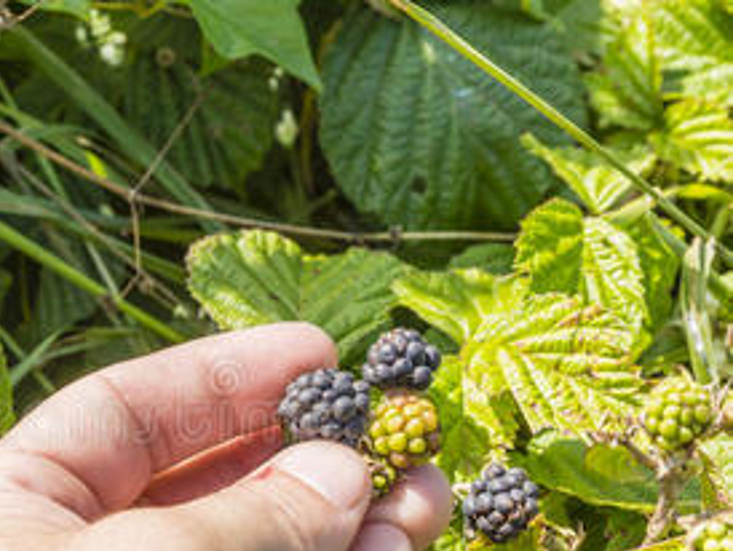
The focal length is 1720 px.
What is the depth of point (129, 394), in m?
0.37
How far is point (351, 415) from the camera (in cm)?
34.8
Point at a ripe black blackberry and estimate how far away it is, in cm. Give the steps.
Position in the image: (325, 407)
Opposite edges: (279, 407), (367, 407)
Span in pixels = 367 - 279 = 88 px
Physical span ≈ 1.8 cm
Distance from the camera = focal length * physical span / span in pixels = 1720 * 1.8 / 88 = 35.2 cm
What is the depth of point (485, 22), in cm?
47.0
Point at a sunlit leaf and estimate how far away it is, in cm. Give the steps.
Position in the image: (295, 287)
Opposite edges: (191, 268), (391, 303)
Span in pixels = sqrt((391 - 191)^2 + (303 - 268)^2) = 203 px
Physical span ≈ 4.9 cm
Distance from the camera = focal length * physical span / span in pixels = 1720 * 4.9 / 203 = 41.5 cm
